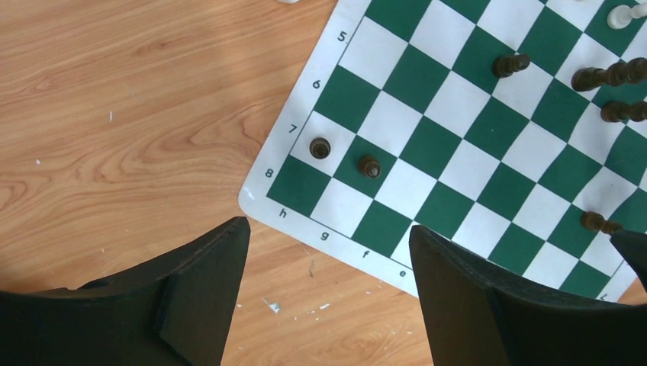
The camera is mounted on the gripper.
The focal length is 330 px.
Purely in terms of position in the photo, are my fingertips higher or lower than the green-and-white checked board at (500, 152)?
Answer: lower
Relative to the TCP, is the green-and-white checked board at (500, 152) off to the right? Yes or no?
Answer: yes
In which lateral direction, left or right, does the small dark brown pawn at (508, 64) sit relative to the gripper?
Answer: right
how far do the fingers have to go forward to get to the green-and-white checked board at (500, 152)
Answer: approximately 10.6 centimeters
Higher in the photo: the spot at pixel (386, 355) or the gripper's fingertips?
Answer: the gripper's fingertips
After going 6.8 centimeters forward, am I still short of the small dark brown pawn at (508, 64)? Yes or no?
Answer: yes
